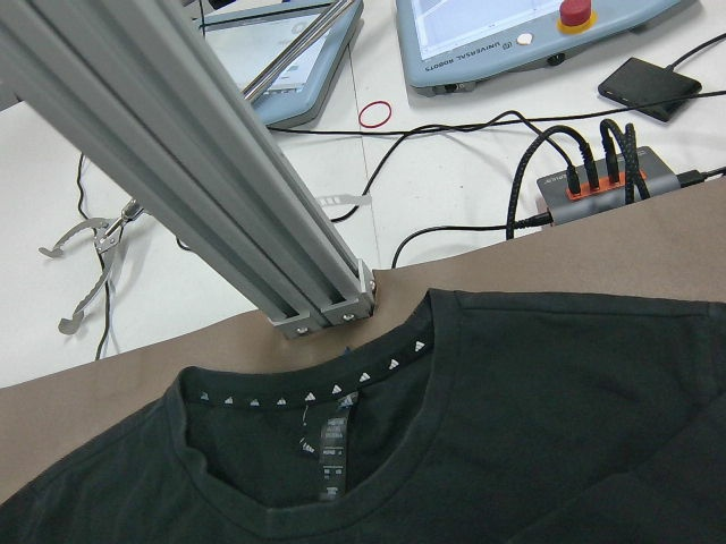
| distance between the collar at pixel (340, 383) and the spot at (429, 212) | 24.1 cm |
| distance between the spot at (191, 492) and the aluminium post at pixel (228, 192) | 19.5 cm |
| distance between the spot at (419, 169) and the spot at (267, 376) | 29.2 cm |
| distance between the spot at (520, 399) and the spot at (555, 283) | 7.4 cm |
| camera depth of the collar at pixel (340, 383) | 31.8 cm |
